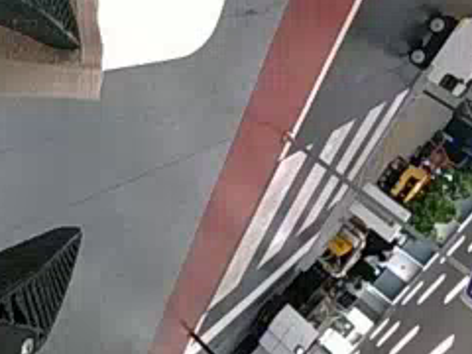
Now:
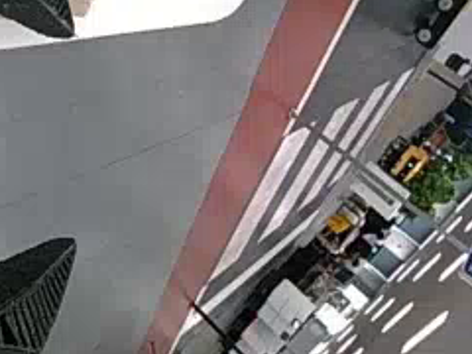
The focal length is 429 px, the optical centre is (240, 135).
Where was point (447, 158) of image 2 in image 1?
[447, 177]
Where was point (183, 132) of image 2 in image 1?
[177, 159]
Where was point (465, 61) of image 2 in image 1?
[459, 81]
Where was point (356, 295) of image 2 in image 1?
[361, 320]
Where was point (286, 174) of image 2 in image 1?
[283, 197]
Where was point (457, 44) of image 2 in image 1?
[450, 64]
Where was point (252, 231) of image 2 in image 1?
[251, 256]
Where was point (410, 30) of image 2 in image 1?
[403, 52]
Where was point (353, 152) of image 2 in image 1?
[350, 174]
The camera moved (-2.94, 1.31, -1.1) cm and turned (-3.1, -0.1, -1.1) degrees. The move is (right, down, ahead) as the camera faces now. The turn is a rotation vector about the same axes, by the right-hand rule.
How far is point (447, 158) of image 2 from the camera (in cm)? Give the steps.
Same point in image 1: (447, 177)
Lens distortion: small
Without the rotation = (447, 177) rotated by (3.1, 0.1, 1.1) degrees = (446, 158)
Disparity in x = 446 - 447 = -1 px, too small to triangulate
Depth by eye ≈ 1243.4 cm
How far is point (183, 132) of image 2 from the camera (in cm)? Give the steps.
Same point in image 1: (177, 159)
Lens distortion: small
Without the rotation = (177, 159) rotated by (3.1, 0.1, 1.1) degrees = (178, 135)
Disparity in x = 178 - 183 = -5 px, too small to triangulate
Depth by eye ≈ 221.7 cm
